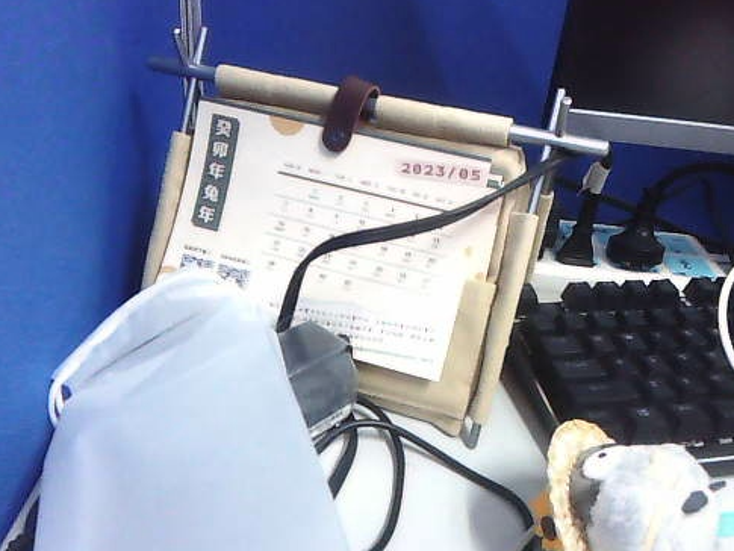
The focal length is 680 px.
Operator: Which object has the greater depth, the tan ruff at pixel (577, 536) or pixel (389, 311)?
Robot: That would be pixel (389, 311).
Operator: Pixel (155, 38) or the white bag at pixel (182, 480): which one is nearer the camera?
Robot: Closer: the white bag at pixel (182, 480)
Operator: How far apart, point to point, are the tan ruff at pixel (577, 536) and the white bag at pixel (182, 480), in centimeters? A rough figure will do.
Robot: I'd say 15 cm.
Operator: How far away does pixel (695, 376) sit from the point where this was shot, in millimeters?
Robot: The depth is 357 mm.
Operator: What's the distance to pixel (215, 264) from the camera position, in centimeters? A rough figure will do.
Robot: 37 cm or so.
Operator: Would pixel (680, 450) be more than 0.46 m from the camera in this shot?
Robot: no
